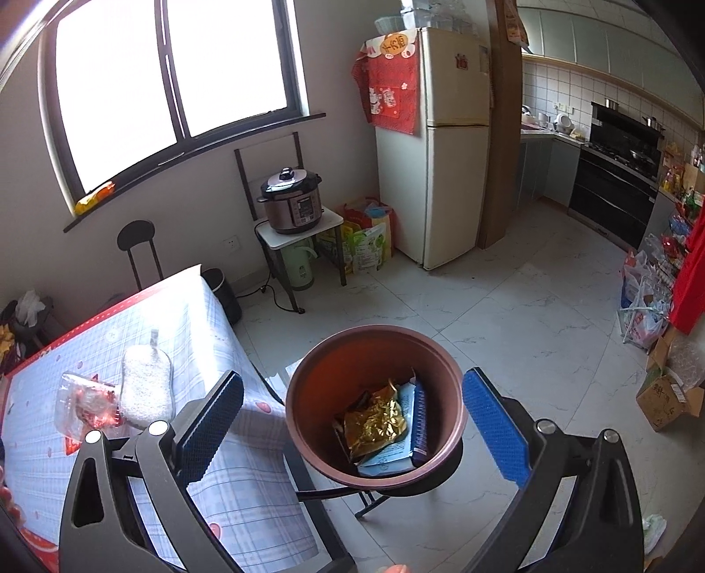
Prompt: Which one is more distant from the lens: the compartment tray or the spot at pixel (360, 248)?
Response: No compartment tray in view, so I can't say.

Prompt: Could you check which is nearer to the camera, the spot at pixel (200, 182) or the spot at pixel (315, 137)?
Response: The spot at pixel (200, 182) is closest.

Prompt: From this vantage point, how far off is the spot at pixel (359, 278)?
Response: About 1.64 m.

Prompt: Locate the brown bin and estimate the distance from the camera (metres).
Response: (330, 389), 0.46 m

